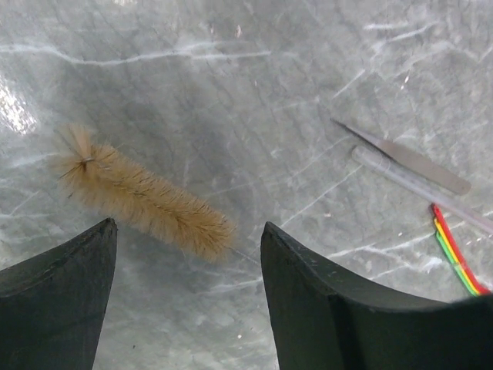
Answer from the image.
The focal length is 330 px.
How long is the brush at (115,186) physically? 4 inches
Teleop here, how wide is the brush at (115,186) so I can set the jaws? 1 inch
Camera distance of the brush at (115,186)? 6 inches
